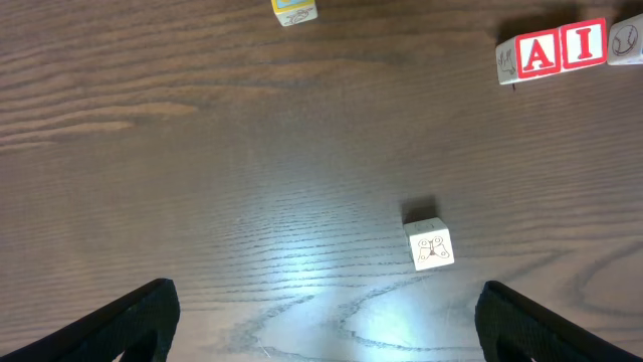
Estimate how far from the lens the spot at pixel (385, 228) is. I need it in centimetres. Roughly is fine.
28 centimetres.
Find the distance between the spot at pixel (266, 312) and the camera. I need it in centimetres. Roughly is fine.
30 centimetres.
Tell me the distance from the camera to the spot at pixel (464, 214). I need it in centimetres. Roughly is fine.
27 centimetres.
